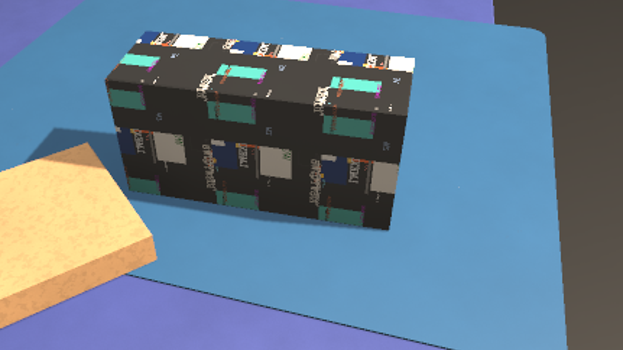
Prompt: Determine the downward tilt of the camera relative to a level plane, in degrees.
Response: About 39 degrees.

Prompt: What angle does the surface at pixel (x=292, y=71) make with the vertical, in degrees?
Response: About 90 degrees.

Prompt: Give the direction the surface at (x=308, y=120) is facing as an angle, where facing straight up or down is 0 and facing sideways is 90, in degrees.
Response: About 90 degrees.

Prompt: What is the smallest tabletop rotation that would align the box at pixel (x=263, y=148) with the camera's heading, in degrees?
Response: About 81 degrees.

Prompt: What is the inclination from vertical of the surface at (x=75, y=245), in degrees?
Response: About 90 degrees.

